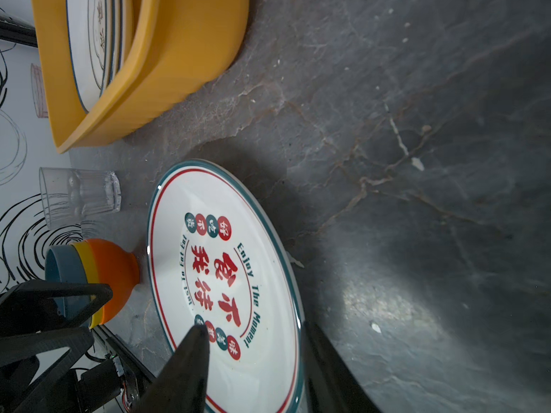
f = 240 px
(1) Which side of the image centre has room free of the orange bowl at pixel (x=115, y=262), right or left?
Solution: right
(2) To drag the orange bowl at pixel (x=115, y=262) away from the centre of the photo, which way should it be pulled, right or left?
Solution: left
